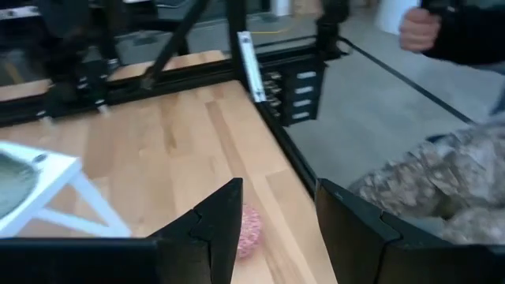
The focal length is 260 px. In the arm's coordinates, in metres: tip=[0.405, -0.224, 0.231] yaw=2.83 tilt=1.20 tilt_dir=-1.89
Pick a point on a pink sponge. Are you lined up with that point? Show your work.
Pink sponge: pixel (248, 241)
Where the gripper would land if it went straight down: below the image
Gap right in the image ≈ -0.019 m
Gap up in the image ≈ 0.088 m
Image right, in the arm's axes = (cos(yaw), sin(yaw)) = (cos(2.83), sin(2.83)) = (-0.952, 0.307)
Image up, in the arm's axes = (-sin(yaw), cos(yaw)) = (-0.307, -0.952)
Move = gap right * image right + gap up * image up = -0.019 * (-0.952, 0.307) + 0.088 * (-0.307, -0.952) = (-0.009, -0.090) m
New position = tip + move = (0.405, -0.224) + (-0.009, -0.090) = (0.396, -0.314) m
Distance to move = sqrt((-0.009)^2 + (-0.090)^2) = 0.090 m
Lined up (within 0.02 m)? 0.090 >= 0.02, so no
